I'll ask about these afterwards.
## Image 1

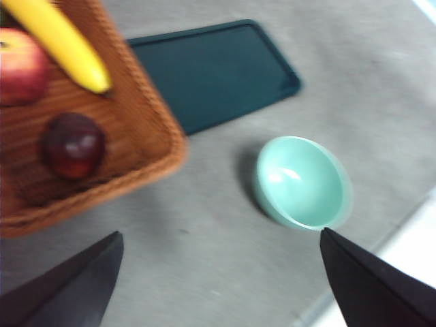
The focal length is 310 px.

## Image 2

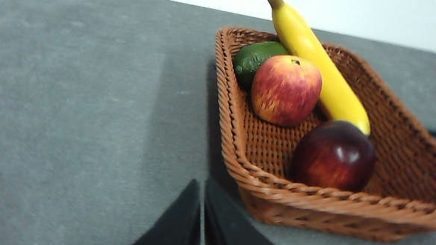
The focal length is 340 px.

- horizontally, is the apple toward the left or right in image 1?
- Left.
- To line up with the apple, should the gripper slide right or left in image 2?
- Right.
